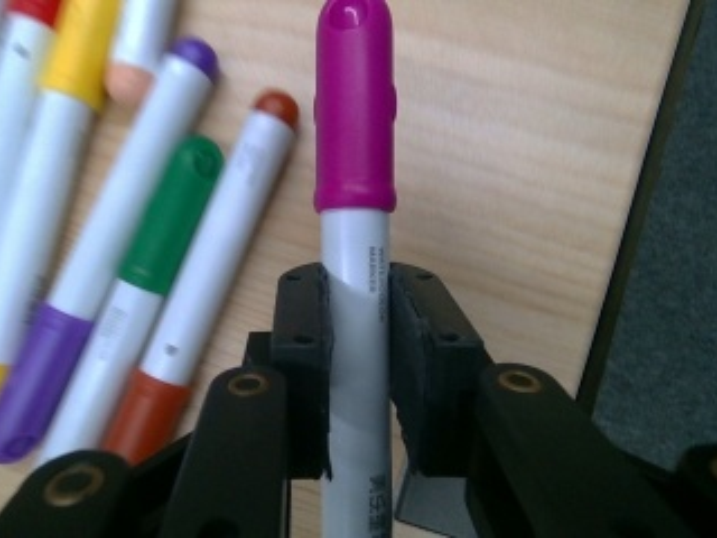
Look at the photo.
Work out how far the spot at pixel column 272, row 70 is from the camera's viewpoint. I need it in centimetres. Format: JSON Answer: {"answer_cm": 15.5}
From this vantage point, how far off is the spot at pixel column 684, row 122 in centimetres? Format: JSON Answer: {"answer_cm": 85.8}
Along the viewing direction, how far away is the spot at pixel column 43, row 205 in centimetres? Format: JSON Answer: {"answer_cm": 13.6}
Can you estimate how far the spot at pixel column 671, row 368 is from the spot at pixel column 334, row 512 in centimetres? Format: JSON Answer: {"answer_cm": 88.6}
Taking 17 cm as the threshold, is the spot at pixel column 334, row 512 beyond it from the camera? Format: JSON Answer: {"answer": false}
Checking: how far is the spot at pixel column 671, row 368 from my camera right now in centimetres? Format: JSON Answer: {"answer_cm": 81.6}
